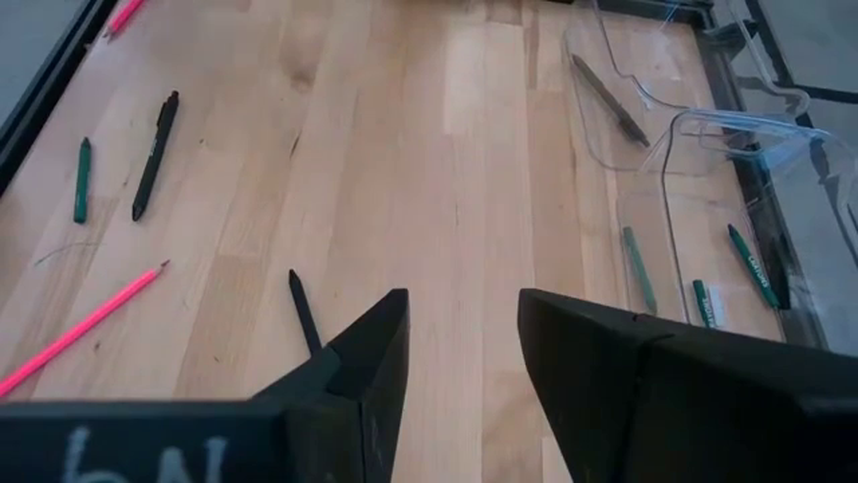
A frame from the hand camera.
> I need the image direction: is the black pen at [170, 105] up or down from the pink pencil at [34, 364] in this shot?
Up.
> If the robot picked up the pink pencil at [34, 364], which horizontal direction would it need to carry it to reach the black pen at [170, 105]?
Right.
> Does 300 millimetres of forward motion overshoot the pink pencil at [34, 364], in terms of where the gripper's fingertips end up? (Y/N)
Y.
